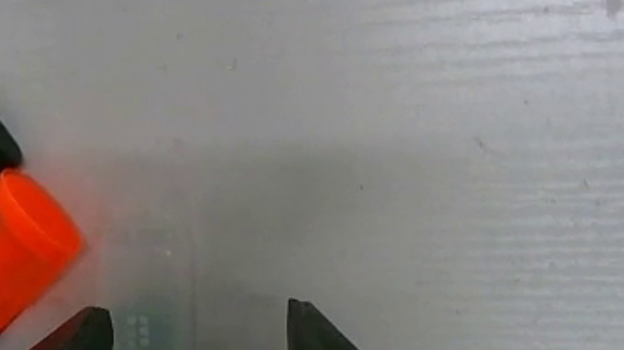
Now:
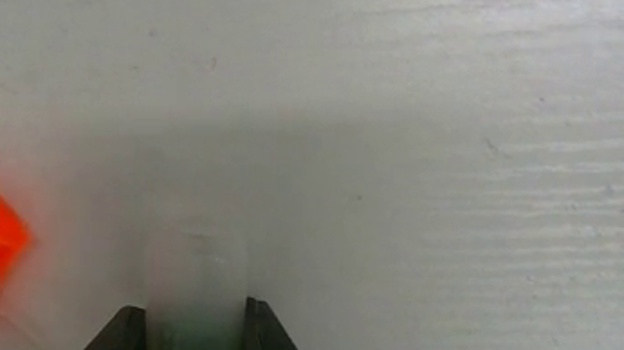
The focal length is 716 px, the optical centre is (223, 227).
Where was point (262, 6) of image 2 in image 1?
[278, 16]
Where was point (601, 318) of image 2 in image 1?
[577, 300]
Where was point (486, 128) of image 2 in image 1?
[476, 128]
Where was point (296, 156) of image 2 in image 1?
[306, 150]
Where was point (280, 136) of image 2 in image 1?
[292, 132]
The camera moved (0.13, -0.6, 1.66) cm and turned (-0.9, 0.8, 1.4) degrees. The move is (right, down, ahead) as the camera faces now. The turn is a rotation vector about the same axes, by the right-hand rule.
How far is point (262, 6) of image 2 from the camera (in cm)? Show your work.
Match in image 1: (278, 16)
Lens distortion: small
With the camera's turn undone = (278, 16) rotated by (0.9, -0.8, -1.4) degrees = (263, 3)
Disparity in y = 3 - 6 = -3 px, too small to triangulate
Estimated depth: about 13.9 cm
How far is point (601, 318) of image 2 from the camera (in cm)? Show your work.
Match in image 1: (577, 300)
Lens distortion: small
With the camera's turn undone = (577, 300) rotated by (0.9, -0.8, -1.4) degrees = (566, 280)
Disparity in y = 280 - 318 = -38 px
Pixels from centre = 280 - 227 = 53 px
Depth = (focal length * move down - pixels from centre * move ahead) / disparity = (716 * (-0.6) - 53 * 1.66) / (-38) = (-429.6 - 87.98) / (-38) = -517.58 / (-38) = 13.6 cm
